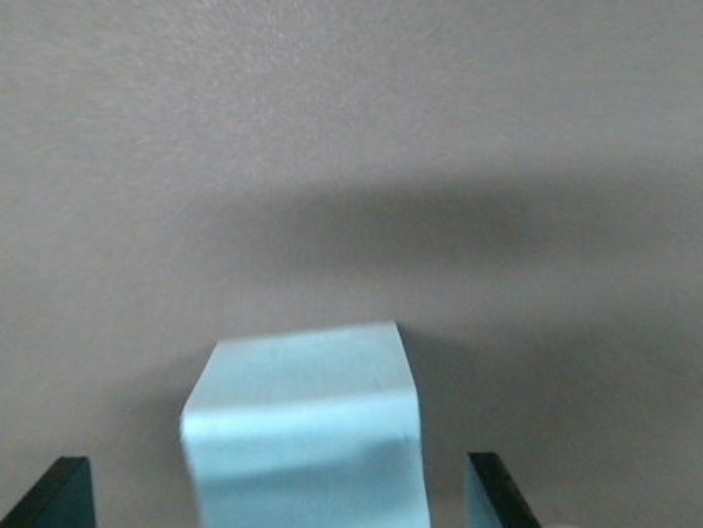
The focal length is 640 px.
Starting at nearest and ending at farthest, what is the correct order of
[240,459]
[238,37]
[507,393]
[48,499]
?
[48,499], [240,459], [238,37], [507,393]

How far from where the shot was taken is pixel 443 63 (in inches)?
7.96

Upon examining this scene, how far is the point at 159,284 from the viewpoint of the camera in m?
0.212

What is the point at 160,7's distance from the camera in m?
0.196

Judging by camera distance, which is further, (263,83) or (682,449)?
(682,449)

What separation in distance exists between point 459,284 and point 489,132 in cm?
5.0

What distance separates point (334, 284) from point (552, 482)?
0.105 m

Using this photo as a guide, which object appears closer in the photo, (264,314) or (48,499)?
(48,499)

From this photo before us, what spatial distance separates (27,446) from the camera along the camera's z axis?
221mm

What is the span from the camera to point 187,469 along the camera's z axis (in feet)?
0.737

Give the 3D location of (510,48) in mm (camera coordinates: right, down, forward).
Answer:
(50, -68, 202)

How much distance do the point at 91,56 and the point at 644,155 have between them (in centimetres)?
18.0

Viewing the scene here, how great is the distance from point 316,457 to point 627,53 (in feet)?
0.510

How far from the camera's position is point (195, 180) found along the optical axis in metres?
0.206

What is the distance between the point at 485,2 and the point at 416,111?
0.039 m

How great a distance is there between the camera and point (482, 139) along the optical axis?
20.7 cm

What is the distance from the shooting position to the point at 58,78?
19.9 centimetres

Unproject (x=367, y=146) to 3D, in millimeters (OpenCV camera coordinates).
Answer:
(5, -38, 206)

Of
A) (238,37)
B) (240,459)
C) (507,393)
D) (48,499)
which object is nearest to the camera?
(48,499)

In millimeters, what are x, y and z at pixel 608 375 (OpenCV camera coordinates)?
(87, 38, 223)

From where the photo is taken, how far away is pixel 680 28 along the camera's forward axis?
20.3 cm

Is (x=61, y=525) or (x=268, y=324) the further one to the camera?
(x=268, y=324)

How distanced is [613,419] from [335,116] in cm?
14.1
